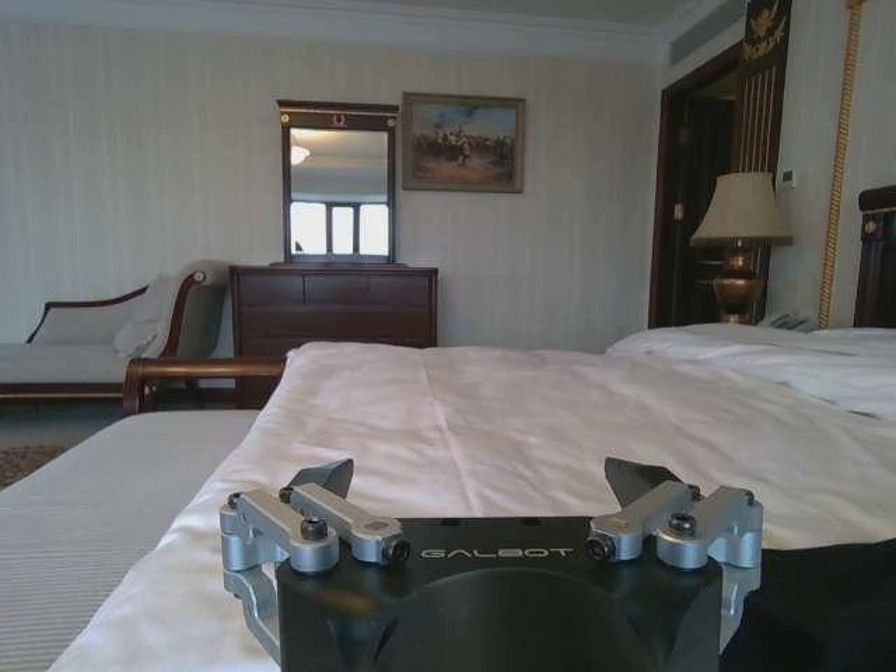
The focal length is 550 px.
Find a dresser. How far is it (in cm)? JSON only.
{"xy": [287, 307], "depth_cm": 307.6}
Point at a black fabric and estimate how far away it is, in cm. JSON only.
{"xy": [819, 615], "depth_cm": 35.2}
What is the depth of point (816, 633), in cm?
33.3
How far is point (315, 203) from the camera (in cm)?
346.5
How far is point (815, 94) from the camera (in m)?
2.420
